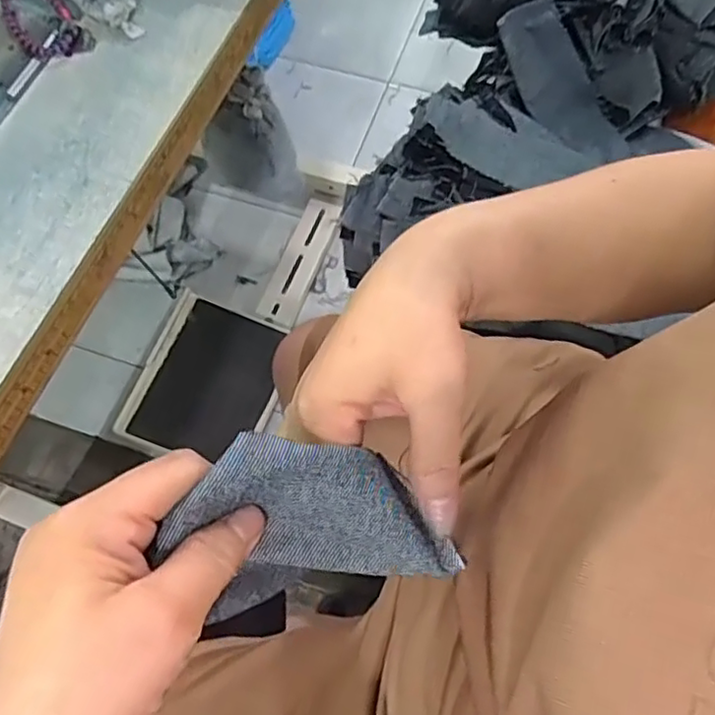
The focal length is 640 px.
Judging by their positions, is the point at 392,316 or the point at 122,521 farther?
the point at 392,316

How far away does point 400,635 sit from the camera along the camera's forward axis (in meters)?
0.390

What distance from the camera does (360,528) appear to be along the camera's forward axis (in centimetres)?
25.2

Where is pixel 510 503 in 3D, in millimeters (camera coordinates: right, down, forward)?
(75, 72, 315)

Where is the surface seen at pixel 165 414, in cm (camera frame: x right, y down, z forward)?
(-29.8, 8.8, 99.7)

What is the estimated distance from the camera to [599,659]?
0.697 feet

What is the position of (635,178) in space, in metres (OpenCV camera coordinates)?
(0.140, -0.090, 0.321)

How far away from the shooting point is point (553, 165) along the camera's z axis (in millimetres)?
635

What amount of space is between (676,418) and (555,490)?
0.223 feet

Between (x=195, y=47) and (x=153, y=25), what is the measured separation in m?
0.044

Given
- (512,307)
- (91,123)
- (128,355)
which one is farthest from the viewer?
(128,355)

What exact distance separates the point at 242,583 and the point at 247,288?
3.244ft

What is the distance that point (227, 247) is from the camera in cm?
124.1

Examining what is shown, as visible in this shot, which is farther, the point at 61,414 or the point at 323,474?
the point at 61,414

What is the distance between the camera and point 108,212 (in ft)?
1.313

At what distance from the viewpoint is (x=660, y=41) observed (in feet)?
2.138

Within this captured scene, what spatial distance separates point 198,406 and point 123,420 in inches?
4.62

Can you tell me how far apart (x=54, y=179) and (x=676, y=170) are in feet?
1.212

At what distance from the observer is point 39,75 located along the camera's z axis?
17.67 inches

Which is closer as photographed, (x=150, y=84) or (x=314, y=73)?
(x=150, y=84)

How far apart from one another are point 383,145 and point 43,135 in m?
0.980

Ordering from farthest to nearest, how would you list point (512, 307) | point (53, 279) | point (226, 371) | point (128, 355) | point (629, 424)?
point (128, 355) → point (226, 371) → point (53, 279) → point (512, 307) → point (629, 424)

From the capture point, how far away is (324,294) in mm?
1194
